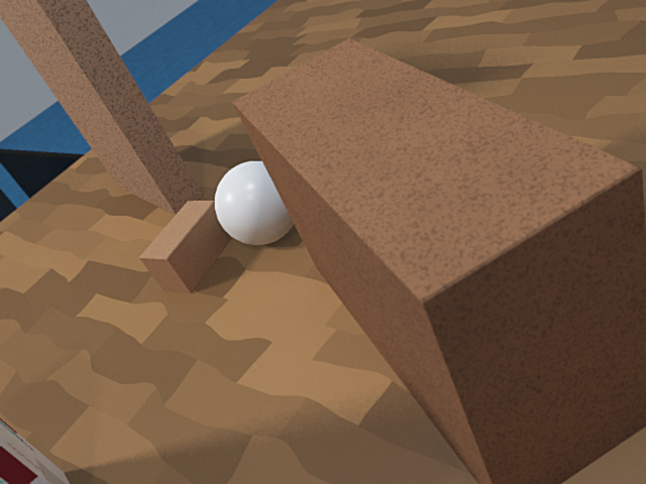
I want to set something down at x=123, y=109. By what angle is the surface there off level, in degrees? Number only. 90
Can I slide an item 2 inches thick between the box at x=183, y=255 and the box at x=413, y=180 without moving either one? yep
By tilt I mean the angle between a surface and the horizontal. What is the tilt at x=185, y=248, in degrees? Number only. 90
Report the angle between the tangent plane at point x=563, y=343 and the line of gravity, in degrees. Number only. 0
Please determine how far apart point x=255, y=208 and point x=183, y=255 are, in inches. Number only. 3
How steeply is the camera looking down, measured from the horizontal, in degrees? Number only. 35
